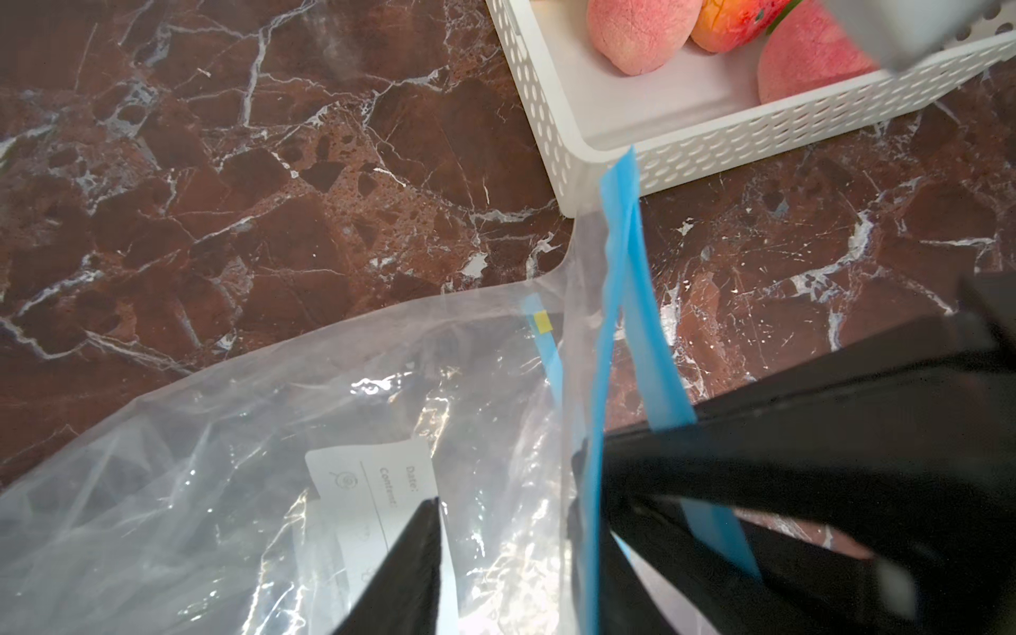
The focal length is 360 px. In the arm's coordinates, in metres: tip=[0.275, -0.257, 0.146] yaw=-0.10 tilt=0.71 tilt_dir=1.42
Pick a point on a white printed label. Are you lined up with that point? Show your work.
White printed label: at (372, 481)
Where the gripper would land if lowered straight down: (497, 452)
Offset right in the image ≈ -0.078 m
Offset up in the image ≈ -0.016 m
Image right, in the arm's axes = (cos(yaw), sin(yaw)) = (cos(-0.10), sin(-0.10)) = (0.995, -0.100)
Image up, in the arm's axes = (-sin(yaw), cos(yaw)) = (0.100, 0.995)
Move = offset right × image right + offset up × image up = -0.078 × (0.995, -0.100) + (-0.016) × (0.100, 0.995) = (-0.079, -0.008) m
Target = tip + move = (0.275, -0.257) + (-0.079, -0.008) = (0.196, -0.265) m
Length of the move = √((-0.079)² + (-0.008)²) = 0.079 m
Lined up (within 0.02 m)? 0.079 ≥ 0.02, so no
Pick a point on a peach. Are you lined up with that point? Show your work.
Peach: at (636, 29)
Where the gripper would land if lowered straight down: (497, 452)
Offset right in the image ≈ 0.093 m
Offset up in the image ≈ 0.260 m
Image right, in the arm's axes = (cos(yaw), sin(yaw)) = (cos(-0.10), sin(-0.10)) = (0.995, -0.100)
Image up, in the arm's axes = (-sin(yaw), cos(yaw)) = (0.100, 0.995)
Move = offset right × image right + offset up × image up = 0.093 × (0.995, -0.100) + 0.260 × (0.100, 0.995) = (0.119, 0.249) m
Target = tip + move = (0.275, -0.257) + (0.119, 0.249) = (0.394, -0.008) m
Length of the move = √(0.119² + 0.249²) = 0.276 m
Lined up (within 0.02 m)? 0.276 ≥ 0.02, so no
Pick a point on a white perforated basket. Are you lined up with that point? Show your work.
White perforated basket: at (640, 111)
Where the gripper would land if lowered straight down: (497, 452)
Offset right in the image ≈ 0.111 m
Offset up in the image ≈ 0.237 m
Image right, in the arm's axes = (cos(yaw), sin(yaw)) = (cos(-0.10), sin(-0.10)) = (0.995, -0.100)
Image up, in the arm's axes = (-sin(yaw), cos(yaw)) = (0.100, 0.995)
Move = offset right × image right + offset up × image up = 0.111 × (0.995, -0.100) + 0.237 × (0.100, 0.995) = (0.134, 0.225) m
Target = tip + move = (0.275, -0.257) + (0.134, 0.225) = (0.409, -0.032) m
Length of the move = √(0.134² + 0.225²) = 0.262 m
Lined up (within 0.02 m)? 0.262 ≥ 0.02, so no
